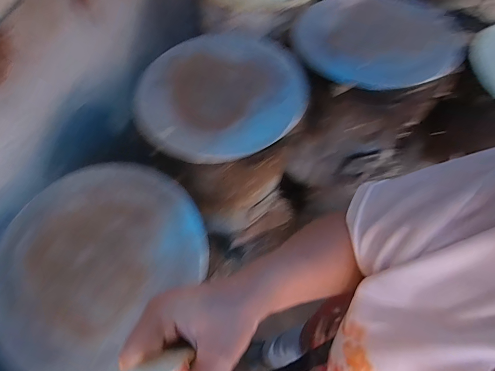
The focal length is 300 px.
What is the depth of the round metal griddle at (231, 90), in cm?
66.7
